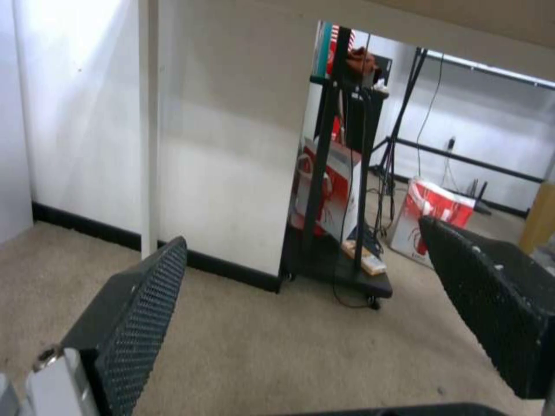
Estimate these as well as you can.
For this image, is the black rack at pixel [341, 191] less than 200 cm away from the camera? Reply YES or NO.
YES
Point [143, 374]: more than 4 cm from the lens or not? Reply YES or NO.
YES
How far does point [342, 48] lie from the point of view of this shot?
Roughly 88.1 cm
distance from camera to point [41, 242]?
Roughly 91.0 cm
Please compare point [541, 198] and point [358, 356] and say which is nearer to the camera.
Point [358, 356]
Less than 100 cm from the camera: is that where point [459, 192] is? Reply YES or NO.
NO
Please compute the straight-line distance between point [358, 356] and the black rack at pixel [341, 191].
Roughly 42.9 cm
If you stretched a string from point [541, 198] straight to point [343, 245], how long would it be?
Roughly 150.4 cm
